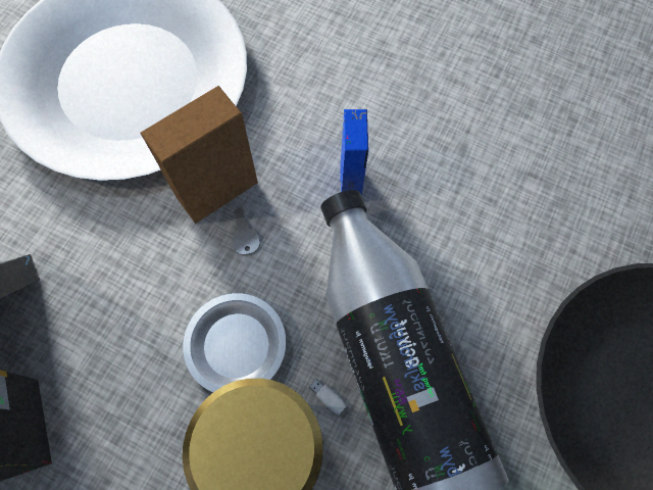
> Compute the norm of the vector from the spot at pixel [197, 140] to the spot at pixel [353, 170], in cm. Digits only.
11
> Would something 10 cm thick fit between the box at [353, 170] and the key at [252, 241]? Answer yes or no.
no
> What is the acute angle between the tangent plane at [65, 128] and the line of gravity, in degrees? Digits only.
68
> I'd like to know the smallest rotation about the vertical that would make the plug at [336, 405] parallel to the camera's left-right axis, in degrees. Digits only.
42
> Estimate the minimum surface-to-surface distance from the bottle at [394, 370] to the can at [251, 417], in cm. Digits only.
3
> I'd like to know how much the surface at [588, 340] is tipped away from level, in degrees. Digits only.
34
